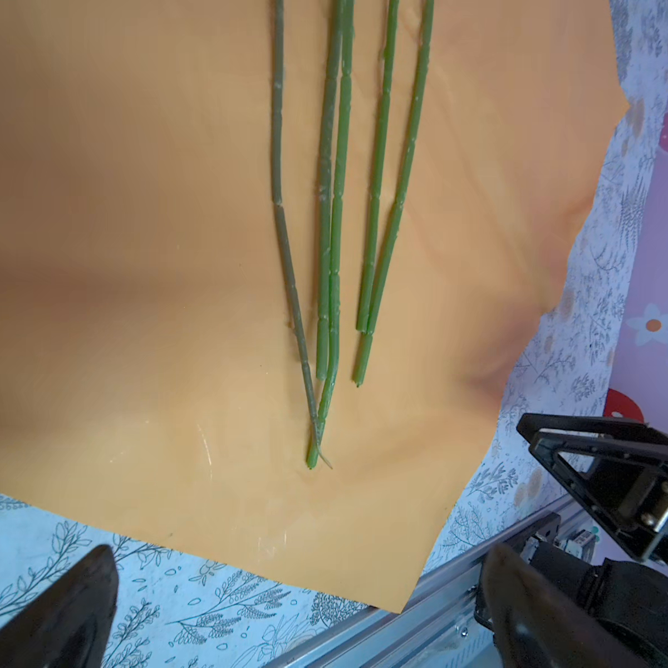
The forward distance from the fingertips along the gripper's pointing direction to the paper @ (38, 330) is 5.7 centimeters.
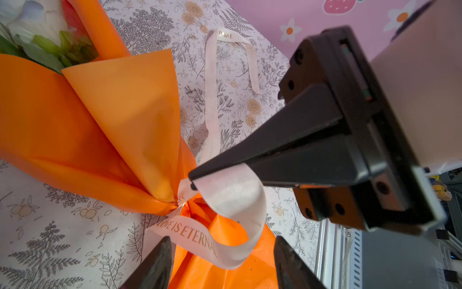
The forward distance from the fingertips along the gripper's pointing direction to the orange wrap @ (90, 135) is 11.3 centimeters.
